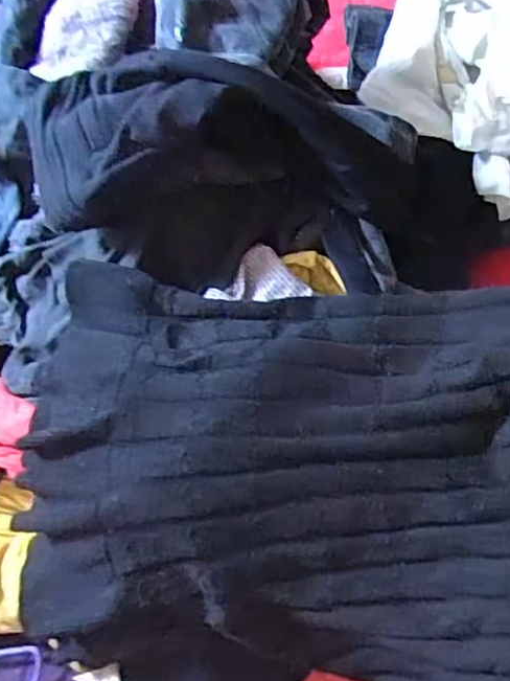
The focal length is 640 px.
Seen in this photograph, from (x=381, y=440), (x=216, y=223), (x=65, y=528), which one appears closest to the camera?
(x=381, y=440)

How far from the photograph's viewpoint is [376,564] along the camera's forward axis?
1.660 ft

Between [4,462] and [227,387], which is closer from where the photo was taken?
[227,387]

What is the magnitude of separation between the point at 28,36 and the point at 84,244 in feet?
0.974

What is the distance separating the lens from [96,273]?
2.029 feet

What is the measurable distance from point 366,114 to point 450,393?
271mm

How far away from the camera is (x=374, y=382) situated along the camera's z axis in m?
0.529

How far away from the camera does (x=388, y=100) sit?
0.695m

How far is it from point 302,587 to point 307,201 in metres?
0.326

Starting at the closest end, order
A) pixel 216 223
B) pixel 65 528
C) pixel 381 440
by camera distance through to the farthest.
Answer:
pixel 381 440, pixel 65 528, pixel 216 223

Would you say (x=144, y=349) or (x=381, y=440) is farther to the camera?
(x=144, y=349)

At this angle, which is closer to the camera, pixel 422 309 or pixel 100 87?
pixel 422 309

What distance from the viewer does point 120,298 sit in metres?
0.604

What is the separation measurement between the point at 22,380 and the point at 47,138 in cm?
22.2

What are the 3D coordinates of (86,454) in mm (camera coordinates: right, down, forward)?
(-129, 88, 557)

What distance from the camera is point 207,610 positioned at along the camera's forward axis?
20.78 inches

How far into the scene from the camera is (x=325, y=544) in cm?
51.3

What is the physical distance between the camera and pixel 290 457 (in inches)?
20.44

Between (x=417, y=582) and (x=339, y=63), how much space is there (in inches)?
25.03

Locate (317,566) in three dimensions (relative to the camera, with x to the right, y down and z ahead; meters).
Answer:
(0.052, 0.173, 0.515)

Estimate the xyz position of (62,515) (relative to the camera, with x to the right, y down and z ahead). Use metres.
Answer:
(-0.148, 0.136, 0.567)

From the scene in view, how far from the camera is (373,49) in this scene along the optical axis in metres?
0.743

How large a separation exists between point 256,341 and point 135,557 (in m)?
0.189
